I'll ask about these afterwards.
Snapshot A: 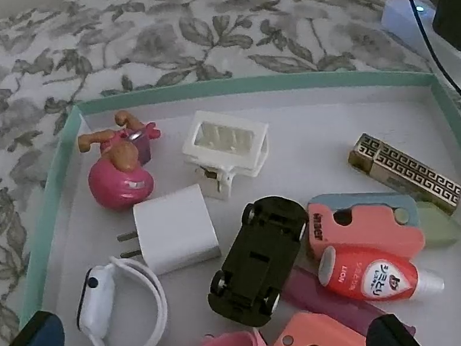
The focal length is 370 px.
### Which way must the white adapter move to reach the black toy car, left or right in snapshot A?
Right.

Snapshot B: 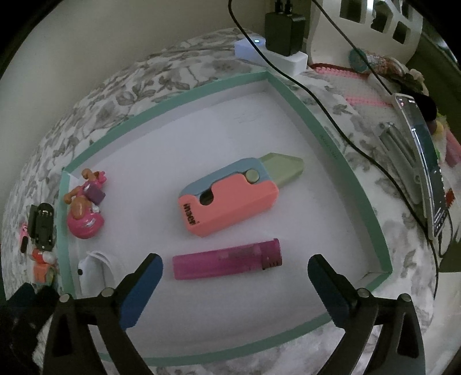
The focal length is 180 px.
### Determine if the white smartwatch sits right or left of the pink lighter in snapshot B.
Left.

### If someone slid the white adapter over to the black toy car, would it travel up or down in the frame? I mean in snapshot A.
Down.

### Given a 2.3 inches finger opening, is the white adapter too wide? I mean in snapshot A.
No.

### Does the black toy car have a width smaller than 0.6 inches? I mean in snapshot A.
No.

